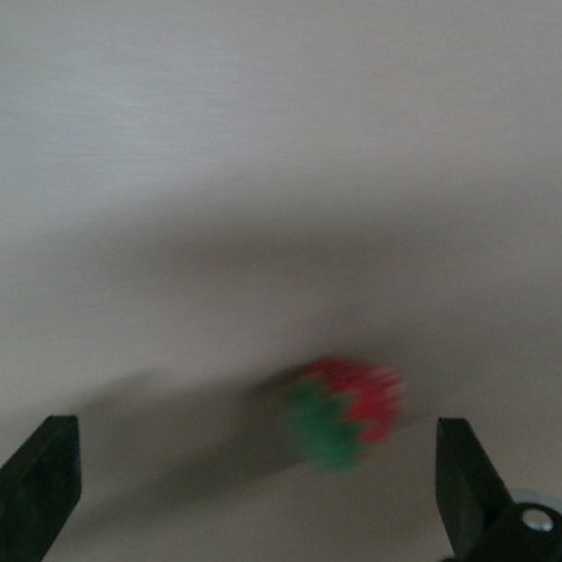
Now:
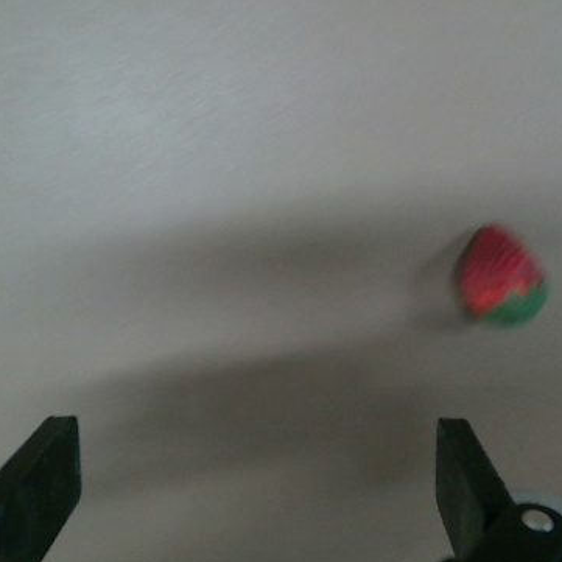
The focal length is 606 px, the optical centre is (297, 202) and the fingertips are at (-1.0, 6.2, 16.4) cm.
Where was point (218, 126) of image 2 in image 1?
[200, 107]
